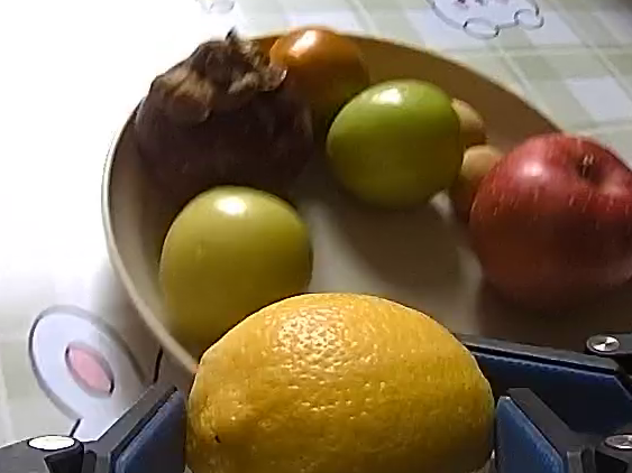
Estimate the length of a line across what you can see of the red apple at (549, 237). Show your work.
True size: about 6.2 cm
Endpoints: (540, 311), (562, 132)
Size in pixels = sqrt((562 - 540)^2 + (311 - 132)^2) = 180 px
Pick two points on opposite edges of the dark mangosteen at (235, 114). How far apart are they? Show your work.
True size: about 6.0 cm
Endpoints: (130, 124), (308, 108)
Size in pixels = sqrt((308 - 130)^2 + (124 - 108)^2) = 179 px
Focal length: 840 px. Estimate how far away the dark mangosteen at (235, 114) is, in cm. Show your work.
Depth = focal length * true size / size in pixels = 840 * 6.0 / 179 = 28.2 cm
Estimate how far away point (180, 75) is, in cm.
26.4
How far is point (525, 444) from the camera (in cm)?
12.4
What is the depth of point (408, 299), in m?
0.293
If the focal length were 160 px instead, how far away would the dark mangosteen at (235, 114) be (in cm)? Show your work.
Depth = focal length * true size / size in pixels = 160 * 6.0 / 179 = 5.4 cm
